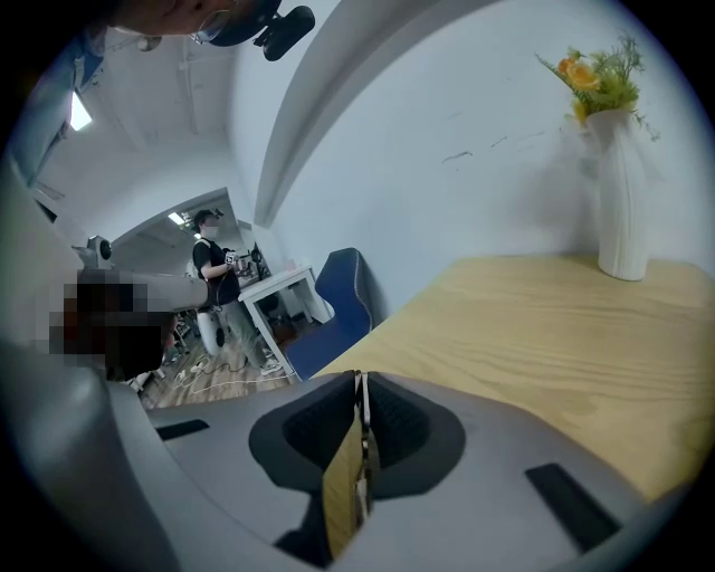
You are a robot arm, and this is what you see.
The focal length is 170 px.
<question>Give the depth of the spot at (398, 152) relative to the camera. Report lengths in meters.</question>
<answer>Roughly 0.427 meters from the viewpoint.</answer>
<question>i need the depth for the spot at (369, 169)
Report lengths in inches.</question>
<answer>Depth: 21.1 inches.</answer>
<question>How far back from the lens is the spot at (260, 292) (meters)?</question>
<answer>The camera is 1.190 meters from the spot at (260, 292).</answer>
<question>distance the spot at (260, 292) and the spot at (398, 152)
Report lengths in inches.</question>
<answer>49.1 inches</answer>
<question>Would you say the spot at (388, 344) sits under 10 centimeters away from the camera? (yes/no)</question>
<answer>no</answer>
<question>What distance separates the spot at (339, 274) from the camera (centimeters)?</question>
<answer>87.5 centimeters or so.</answer>
